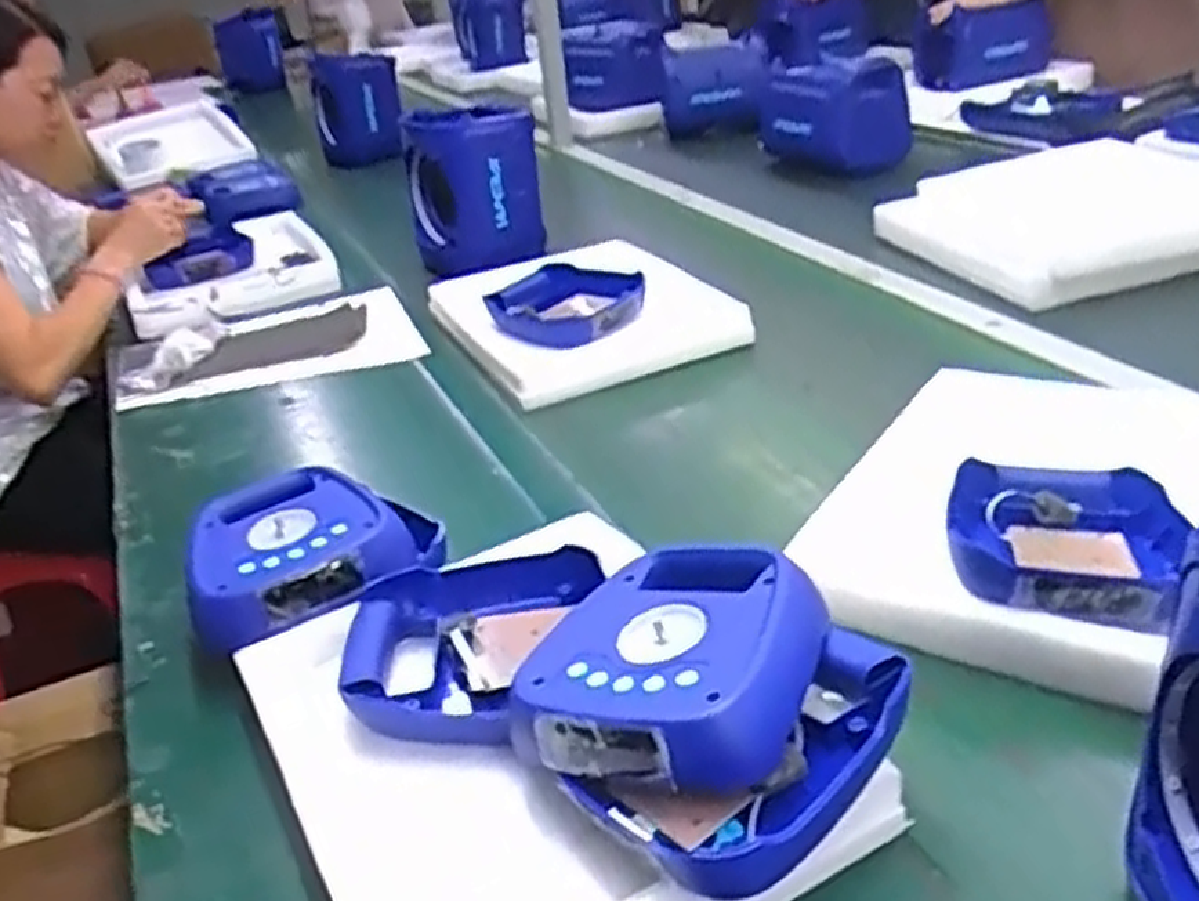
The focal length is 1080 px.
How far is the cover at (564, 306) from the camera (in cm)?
130.2
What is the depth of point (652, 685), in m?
0.576
